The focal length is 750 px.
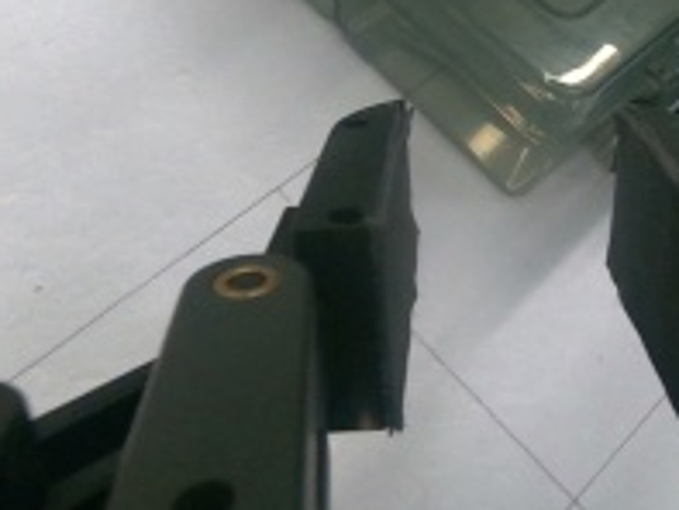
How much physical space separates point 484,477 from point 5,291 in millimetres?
104

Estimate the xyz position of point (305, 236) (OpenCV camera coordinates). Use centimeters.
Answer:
(-0.3, -0.2, 8.7)

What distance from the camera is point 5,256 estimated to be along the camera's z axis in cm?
16.8

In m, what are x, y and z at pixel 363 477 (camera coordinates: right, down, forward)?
(0.005, 0.044, 0.150)

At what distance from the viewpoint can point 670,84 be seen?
15.0cm

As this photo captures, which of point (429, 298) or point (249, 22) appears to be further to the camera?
point (249, 22)

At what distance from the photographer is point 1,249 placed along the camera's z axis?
0.553 ft

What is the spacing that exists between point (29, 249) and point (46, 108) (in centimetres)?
3.5

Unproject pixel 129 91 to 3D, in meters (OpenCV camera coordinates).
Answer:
(-0.048, -0.038, 0.184)

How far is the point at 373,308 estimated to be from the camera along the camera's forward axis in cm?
9.0

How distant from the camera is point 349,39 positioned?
0.187 m

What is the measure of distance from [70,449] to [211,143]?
108mm

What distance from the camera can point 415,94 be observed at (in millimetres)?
178

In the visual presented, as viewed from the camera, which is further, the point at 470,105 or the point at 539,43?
the point at 470,105

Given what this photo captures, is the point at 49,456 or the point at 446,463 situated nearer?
the point at 49,456

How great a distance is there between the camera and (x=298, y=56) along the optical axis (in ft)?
0.617

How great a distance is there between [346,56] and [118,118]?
0.055m

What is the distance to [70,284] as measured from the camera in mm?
166

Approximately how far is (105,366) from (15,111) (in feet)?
0.211

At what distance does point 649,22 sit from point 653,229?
66 mm

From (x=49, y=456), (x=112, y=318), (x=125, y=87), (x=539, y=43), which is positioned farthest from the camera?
(x=125, y=87)

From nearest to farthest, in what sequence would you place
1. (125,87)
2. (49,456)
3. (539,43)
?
(49,456)
(539,43)
(125,87)

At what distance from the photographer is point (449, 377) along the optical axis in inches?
6.21
